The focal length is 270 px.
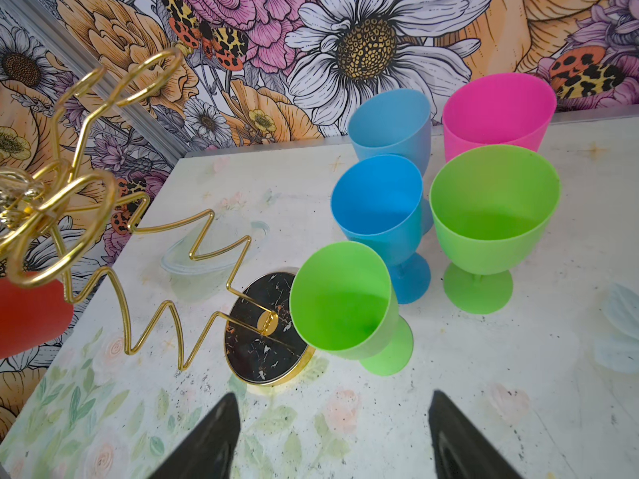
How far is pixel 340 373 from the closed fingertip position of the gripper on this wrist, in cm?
26.3

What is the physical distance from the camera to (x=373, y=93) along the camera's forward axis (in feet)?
1.591

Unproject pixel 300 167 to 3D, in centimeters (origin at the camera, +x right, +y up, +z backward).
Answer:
(-3.9, 13.6, -56.3)

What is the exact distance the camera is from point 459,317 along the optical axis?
12.08 inches

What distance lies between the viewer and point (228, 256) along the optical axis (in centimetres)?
52.4

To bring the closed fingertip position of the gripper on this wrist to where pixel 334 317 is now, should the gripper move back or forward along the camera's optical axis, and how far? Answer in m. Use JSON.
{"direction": "forward", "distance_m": 0.166}

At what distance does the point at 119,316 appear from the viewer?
1.870ft

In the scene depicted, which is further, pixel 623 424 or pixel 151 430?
pixel 151 430

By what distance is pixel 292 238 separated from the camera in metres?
0.477

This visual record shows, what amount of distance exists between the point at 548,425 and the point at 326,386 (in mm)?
229

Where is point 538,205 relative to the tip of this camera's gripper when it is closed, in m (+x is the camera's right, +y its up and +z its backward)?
(0.163, 0.079, -0.105)

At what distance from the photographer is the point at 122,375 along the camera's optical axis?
0.487 meters

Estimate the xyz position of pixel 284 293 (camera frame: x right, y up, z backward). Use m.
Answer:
(-0.052, -0.078, -0.402)

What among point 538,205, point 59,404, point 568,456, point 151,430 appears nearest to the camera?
point 538,205

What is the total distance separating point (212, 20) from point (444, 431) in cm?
61.0

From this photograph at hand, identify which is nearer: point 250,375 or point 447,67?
point 250,375

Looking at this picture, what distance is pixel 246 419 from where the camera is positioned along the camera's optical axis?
354 millimetres

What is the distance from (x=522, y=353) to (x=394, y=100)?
11.31 inches

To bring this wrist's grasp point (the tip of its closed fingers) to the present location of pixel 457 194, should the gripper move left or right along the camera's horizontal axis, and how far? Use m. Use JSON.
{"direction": "right", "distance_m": 0.119}

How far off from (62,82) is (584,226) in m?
0.976

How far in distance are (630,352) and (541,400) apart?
91 mm

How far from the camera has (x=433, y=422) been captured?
0.086m

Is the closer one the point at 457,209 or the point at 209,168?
the point at 457,209

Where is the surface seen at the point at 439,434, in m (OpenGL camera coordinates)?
(0.037, -0.055, -0.077)

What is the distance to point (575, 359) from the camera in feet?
0.808

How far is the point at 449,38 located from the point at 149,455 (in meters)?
0.701

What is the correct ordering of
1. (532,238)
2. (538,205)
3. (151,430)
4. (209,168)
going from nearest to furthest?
(532,238), (538,205), (151,430), (209,168)
